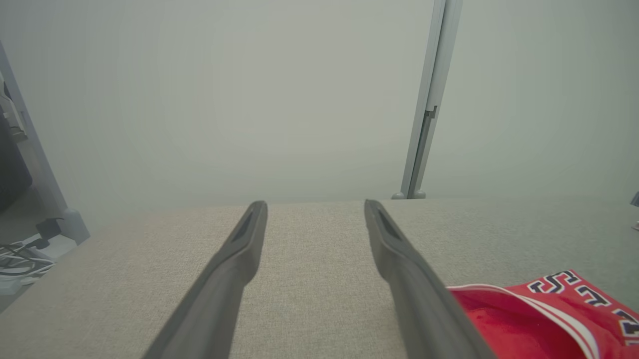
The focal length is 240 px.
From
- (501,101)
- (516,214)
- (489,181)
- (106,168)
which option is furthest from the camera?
(489,181)

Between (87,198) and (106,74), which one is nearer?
(106,74)

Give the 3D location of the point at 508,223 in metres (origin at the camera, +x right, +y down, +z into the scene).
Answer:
(0.304, 0.060, 0.386)

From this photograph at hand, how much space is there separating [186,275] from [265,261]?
3.47 inches

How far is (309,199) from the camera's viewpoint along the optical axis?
2.429 ft

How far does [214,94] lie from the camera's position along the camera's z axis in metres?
0.586

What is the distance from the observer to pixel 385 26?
58.2 cm

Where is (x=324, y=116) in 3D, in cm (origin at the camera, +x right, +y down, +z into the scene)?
(1.1, -18.5, 64.8)

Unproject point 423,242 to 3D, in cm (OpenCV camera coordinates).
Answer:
(14.1, 7.6, 33.0)

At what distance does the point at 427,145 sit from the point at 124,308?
76.1cm

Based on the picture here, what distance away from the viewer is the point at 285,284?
0.260 m

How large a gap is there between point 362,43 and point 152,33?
18.75 inches

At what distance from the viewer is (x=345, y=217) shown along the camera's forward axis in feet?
1.290

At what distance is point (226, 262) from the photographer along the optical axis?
75mm

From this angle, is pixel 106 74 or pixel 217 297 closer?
pixel 217 297

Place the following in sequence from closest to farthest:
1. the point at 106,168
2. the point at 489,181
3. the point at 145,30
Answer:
the point at 145,30
the point at 106,168
the point at 489,181

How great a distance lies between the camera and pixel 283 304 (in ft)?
0.778

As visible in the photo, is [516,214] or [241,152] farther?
[241,152]

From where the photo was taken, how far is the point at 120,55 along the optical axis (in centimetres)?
52.1

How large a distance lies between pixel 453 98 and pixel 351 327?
27.15 inches

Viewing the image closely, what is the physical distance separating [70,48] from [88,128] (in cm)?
17.6

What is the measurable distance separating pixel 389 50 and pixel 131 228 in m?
0.665

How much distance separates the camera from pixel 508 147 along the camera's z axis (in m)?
0.757
